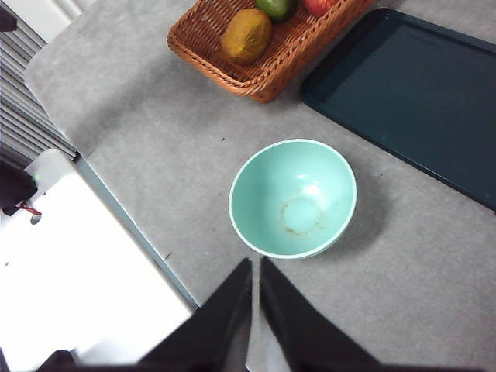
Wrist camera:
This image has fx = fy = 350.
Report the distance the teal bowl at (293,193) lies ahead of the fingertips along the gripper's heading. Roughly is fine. Approximately 248 mm
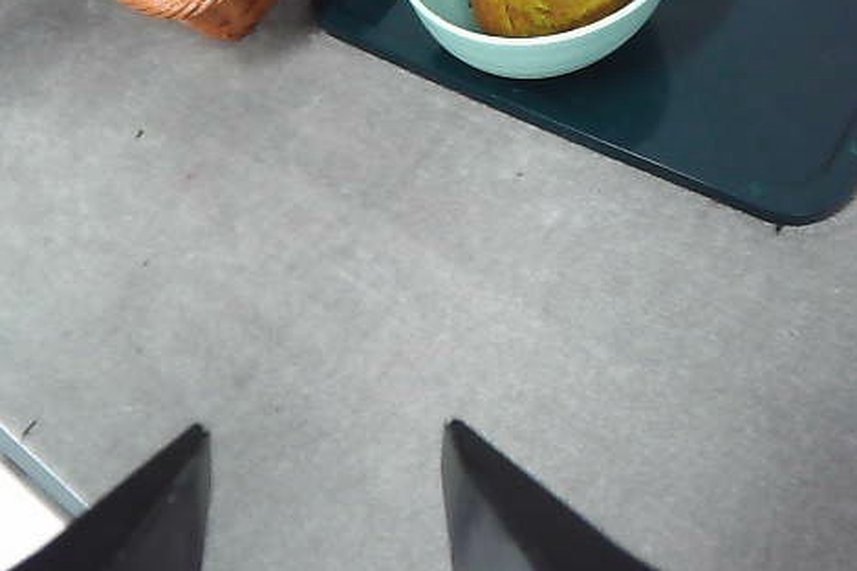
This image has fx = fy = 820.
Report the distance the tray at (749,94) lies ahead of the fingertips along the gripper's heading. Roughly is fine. Approximately 247 mm
